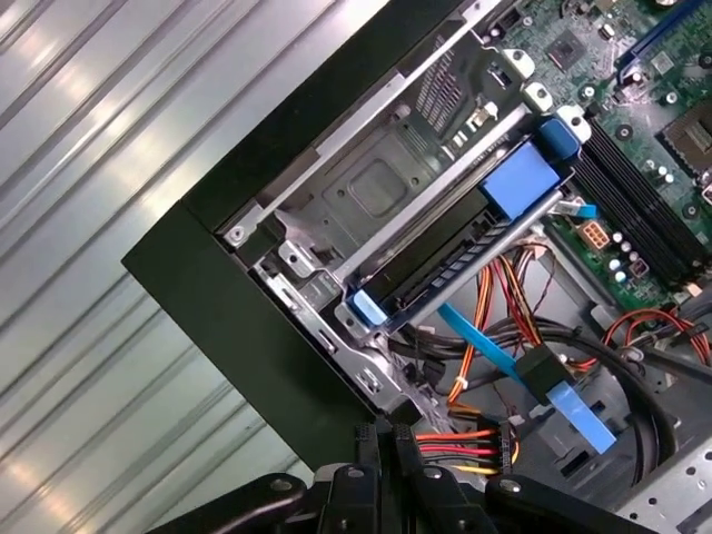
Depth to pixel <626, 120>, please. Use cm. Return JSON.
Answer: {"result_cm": 31.2}
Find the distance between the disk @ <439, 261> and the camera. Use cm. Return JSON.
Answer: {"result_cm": 18.9}
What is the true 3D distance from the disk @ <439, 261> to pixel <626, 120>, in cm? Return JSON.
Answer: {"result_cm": 22.6}
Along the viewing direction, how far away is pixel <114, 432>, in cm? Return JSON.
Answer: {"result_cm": 36.1}
